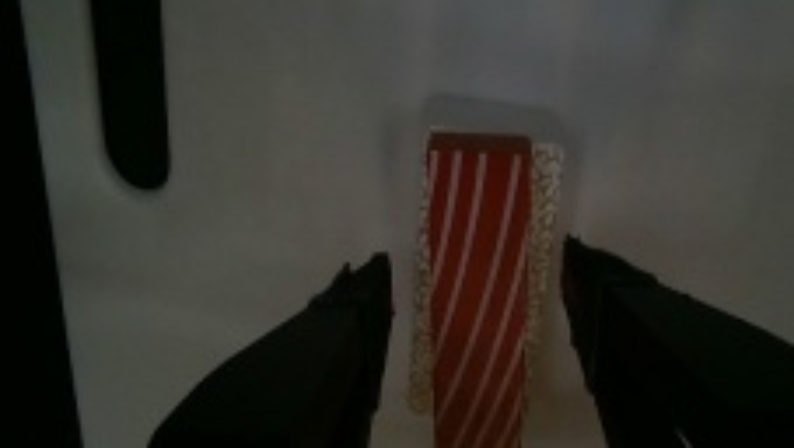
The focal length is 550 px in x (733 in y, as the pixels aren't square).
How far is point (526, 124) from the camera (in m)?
0.168
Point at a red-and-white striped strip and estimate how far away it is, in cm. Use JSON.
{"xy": [480, 187], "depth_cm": 14.0}
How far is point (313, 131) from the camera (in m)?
0.179
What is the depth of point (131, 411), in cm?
23.4
